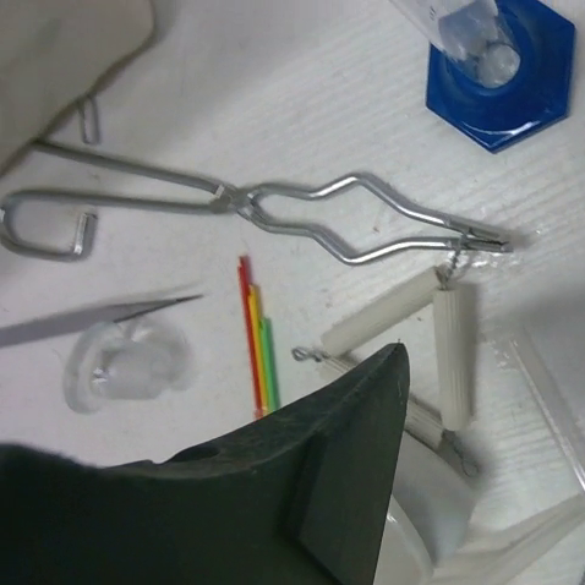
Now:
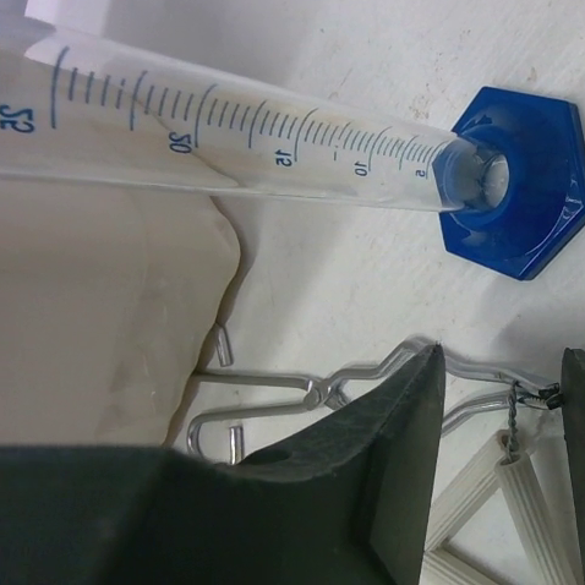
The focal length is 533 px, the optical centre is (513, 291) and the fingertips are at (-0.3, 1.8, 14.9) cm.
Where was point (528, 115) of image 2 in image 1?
[543, 21]
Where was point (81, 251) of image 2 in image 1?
out of view
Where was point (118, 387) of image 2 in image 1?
out of view
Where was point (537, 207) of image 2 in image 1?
[527, 99]
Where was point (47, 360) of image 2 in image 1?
out of view
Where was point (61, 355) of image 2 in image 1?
out of view
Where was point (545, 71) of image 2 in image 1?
out of view
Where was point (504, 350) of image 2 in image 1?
[452, 203]
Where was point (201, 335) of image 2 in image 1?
[58, 101]
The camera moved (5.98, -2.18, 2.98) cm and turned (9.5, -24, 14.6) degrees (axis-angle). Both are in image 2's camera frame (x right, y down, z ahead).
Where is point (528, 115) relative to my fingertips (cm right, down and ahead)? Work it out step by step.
Same point in image 1: (543, 21)
Lens distortion: small
Without the rotation = (543, 21) rotated by (-9.5, 24, -14.6) degrees = (710, 79)
Parallax in x = 710 - 528 = 182 px
Pixels from centre = 710 - 513 = 197 px
Depth = (focal length * move right - pixels from centre * move ahead) / parallax = (533 * 5.98 - 197 * 2.98) / 182 = (3187.34 - 587.06) / 182 = 2600.28 / 182 = 14.3 cm
Right of the camera = (x - centre x) * depth / focal length = (528 - 513) * 14.3 / 533 = 0.4 cm
Down from the camera = (y - centre y) * depth / focal length = (115 - 291) * 14.3 / 533 = -4.7 cm
Offset = (right, down, depth) - fingertips = (0.4, -4.7, 14.3) - (-0.3, 1.8, 14.9) = (0.7, -6.5, -0.6) cm
Between the fingers? no
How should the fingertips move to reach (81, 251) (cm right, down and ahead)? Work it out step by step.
Same point in image 1: out of view, so can't triangulate
Depth by eye: about 19.2 cm
Right of the camera: about -15.8 cm
Down from the camera: about -1.5 cm
Offset = (right, down, depth) - fingertips = (-15.8, -1.5, 19.2) - (-0.3, 1.8, 14.9) = (-15.5, -3.3, 4.3) cm
Between the fingers? no
